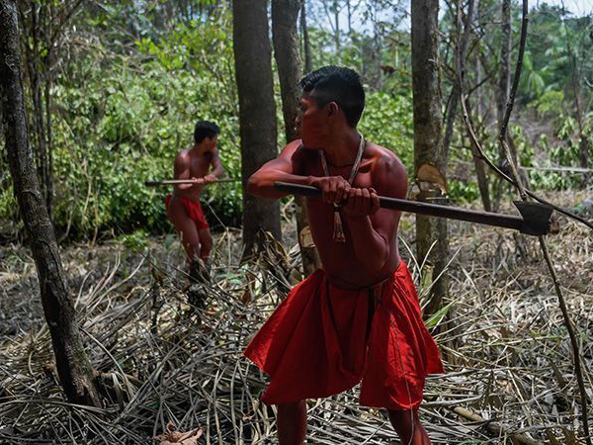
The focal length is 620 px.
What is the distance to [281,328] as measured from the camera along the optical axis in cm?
217

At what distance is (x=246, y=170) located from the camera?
495 cm

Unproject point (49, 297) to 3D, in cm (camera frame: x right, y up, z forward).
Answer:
(-100, -30, 255)

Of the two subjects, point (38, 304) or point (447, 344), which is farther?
point (38, 304)

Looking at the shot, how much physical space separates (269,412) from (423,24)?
2090mm

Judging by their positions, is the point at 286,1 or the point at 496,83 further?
the point at 496,83

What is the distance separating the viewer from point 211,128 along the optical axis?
5765 mm

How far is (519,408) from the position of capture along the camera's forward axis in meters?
2.78

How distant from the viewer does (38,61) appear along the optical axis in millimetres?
5685

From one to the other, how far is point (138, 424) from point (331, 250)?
4.21 feet

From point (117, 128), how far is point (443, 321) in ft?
24.3

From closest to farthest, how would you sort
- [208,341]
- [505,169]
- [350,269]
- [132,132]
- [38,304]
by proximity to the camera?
[350,269], [208,341], [38,304], [505,169], [132,132]

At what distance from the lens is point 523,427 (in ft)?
8.32

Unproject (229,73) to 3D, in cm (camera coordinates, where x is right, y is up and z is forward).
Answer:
(-105, 235, 983)

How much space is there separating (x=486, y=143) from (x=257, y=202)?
18.6ft

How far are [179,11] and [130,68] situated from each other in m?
4.49

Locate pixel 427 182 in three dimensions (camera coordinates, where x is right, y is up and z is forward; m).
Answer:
(0.64, 0.20, 3.01)

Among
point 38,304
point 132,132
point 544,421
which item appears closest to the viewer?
point 544,421

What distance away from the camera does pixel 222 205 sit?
9729 mm

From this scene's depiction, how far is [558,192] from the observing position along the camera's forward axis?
33.2ft

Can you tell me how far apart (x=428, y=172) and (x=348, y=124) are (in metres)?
1.06

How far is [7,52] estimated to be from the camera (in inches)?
94.5

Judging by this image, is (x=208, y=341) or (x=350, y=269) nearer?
(x=350, y=269)
